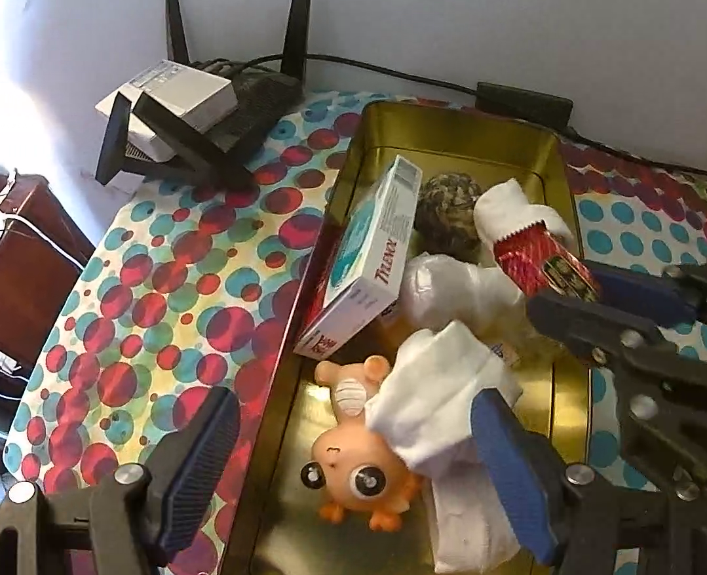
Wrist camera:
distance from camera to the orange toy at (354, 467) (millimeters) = 160
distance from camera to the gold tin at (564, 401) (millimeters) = 195
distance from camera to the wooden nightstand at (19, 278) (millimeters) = 644
